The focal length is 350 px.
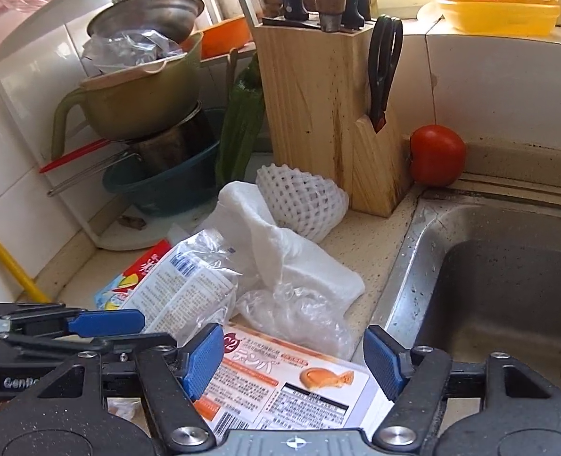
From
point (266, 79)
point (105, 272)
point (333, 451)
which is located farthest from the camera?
point (105, 272)

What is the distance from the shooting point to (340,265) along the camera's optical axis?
312 millimetres

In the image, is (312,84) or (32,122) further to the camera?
(32,122)

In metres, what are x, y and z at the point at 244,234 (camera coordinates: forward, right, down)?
(0.322, -0.033, 0.006)

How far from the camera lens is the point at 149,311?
0.848 ft

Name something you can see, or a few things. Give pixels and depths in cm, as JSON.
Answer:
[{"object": "orange packet", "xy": [287, 385], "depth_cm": 20.5}, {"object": "steel sink", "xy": [532, 300], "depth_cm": 31.3}, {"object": "green bowl", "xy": [140, 92], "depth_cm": 35.7}]

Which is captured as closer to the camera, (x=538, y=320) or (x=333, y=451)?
(x=333, y=451)

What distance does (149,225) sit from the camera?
0.478m

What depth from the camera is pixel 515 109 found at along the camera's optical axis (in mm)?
308

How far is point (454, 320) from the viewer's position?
365 millimetres

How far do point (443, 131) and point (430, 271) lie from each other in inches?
5.79

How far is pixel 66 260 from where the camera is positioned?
457 millimetres

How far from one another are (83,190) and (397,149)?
0.437m

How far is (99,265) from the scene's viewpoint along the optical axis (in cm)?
47.1

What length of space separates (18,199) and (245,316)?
384 millimetres

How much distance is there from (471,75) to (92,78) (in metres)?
0.422

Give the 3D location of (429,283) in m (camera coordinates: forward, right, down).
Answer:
(0.288, 0.131, 0.048)

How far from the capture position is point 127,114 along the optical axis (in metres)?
0.374
